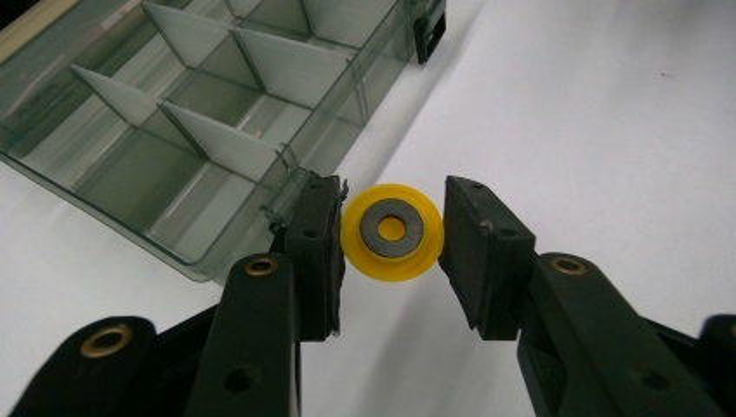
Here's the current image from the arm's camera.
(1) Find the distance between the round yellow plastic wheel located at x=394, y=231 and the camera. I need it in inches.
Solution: About 3.7 inches from the camera.
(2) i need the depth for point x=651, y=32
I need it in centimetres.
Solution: About 18.8 centimetres.
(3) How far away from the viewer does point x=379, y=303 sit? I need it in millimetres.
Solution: Estimated at 142 millimetres.
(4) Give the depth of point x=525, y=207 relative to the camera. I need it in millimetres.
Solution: 152 millimetres or so.
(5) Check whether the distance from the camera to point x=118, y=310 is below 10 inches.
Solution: Yes
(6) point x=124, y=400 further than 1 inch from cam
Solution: Yes
